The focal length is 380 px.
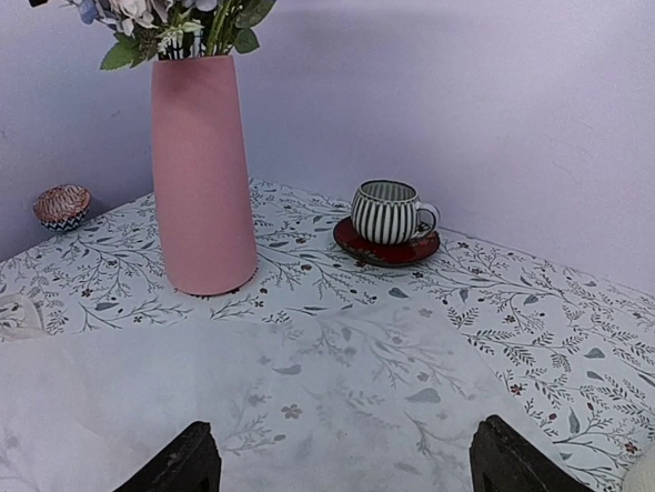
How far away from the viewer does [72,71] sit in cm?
55.5

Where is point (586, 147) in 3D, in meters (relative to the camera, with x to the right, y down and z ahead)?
(0.367, -0.141, 0.436)

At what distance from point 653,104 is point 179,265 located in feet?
2.148

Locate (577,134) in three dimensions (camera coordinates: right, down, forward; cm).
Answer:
(35.2, -15.8, 43.7)

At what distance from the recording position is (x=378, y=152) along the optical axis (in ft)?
2.066

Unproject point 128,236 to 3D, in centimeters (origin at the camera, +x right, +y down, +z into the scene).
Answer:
(-33.6, -1.7, 57.7)

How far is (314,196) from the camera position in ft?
2.399

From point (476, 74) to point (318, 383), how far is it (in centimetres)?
46.7

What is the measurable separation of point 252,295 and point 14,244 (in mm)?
520

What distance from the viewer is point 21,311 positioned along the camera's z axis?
387 millimetres

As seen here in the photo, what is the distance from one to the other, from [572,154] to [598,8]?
0.219 metres

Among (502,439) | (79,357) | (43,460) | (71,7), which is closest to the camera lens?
(502,439)

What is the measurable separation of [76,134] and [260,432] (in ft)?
2.172

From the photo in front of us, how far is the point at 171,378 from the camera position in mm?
328

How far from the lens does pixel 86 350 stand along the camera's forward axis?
13.59 inches

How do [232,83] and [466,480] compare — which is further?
[232,83]

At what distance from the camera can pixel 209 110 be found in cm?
34.9

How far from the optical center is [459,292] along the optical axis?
1.525 feet

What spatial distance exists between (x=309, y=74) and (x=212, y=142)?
0.350 meters

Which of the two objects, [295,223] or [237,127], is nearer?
[237,127]

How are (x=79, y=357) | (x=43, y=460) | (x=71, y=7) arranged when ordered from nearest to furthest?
(x=43, y=460)
(x=79, y=357)
(x=71, y=7)

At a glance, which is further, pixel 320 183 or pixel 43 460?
pixel 320 183

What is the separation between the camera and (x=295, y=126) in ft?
2.293
